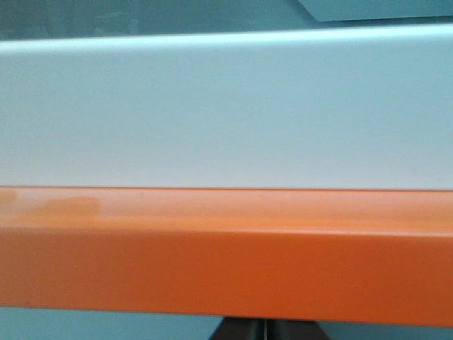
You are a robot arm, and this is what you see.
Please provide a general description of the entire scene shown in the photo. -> The photo is a close view of a broad, smooth, pale blue-grey surface with a glossy orange horizontal band running across the full width beneath it. A darker strip lies along the top edge, with a paler shape at the upper right. At the bottom edge, a dark object with a narrow gap down its middle is partly visible in front of another pale blue-grey area.
How far from the tips of my gripper is the orange bar near 262,261? Answer in inches. -> 1.5
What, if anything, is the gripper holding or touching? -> No object can be seen held in the gripper, and it is not clear from this view whether it is touching the orange band.
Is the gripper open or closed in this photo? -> Apparently closed or nearly closed.
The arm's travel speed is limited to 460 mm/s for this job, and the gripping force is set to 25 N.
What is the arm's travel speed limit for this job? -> 460 mm/s
